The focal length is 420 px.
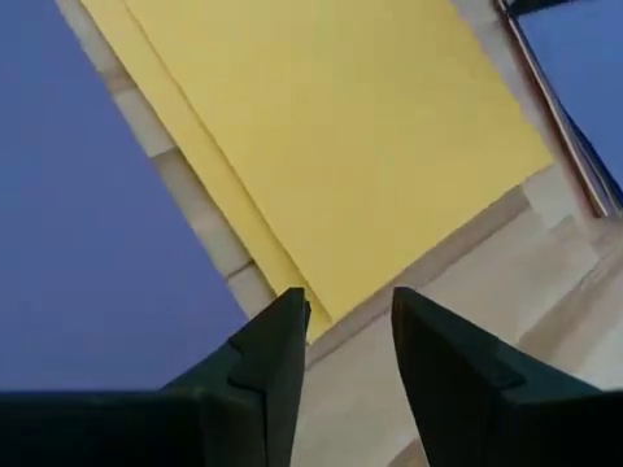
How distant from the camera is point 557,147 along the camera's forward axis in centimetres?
35.7

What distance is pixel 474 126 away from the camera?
1.074ft

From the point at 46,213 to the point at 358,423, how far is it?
20.4 cm

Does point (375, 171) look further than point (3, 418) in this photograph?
Yes

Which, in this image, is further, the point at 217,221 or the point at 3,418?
the point at 217,221

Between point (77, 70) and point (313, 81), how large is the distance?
0.144m

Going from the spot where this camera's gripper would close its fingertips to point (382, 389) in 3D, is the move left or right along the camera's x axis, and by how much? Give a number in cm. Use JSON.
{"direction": "right", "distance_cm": 3.1}

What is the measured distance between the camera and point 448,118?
1.049ft

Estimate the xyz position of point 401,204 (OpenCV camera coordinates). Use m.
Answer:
(0.061, -0.020, 0.287)

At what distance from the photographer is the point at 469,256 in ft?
0.973

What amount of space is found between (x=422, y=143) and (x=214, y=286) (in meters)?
0.180

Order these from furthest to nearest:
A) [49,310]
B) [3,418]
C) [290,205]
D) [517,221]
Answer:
1. [517,221]
2. [290,205]
3. [49,310]
4. [3,418]

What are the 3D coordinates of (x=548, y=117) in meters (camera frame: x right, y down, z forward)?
(0.206, -0.101, 0.363)

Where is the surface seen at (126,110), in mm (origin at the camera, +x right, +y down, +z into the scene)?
(-106, -71, 242)

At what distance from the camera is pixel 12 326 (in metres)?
0.197

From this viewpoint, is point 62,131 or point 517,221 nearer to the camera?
point 62,131

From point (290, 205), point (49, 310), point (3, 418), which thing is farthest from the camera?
point (290, 205)

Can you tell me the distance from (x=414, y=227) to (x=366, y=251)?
0.136 ft

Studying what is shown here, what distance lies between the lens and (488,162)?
1.060 feet

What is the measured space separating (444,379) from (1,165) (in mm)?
236

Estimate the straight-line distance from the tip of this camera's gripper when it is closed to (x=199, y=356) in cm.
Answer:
13.8

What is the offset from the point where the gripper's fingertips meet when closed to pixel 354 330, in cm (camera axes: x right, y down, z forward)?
(1.5, 3.9, 14.6)

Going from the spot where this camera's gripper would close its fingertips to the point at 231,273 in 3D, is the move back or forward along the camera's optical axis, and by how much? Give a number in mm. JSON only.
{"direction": "forward", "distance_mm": 129}

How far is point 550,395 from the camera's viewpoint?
56mm

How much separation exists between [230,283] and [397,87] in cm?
19.0

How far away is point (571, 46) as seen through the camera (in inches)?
15.25

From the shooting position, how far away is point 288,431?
3.12 inches
